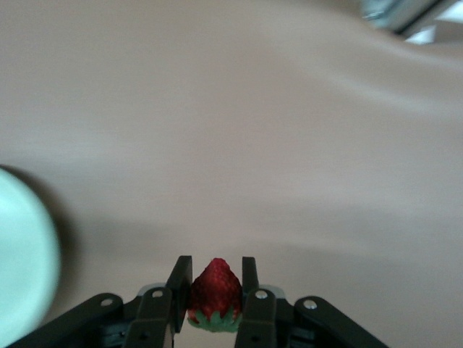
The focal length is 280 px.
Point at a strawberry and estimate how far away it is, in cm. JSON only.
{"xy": [214, 306], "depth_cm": 13.2}
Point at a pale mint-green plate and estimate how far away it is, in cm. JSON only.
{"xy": [30, 246], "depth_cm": 27.1}
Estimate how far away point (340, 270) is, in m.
0.307
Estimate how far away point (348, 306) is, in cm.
30.6
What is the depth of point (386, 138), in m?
0.319
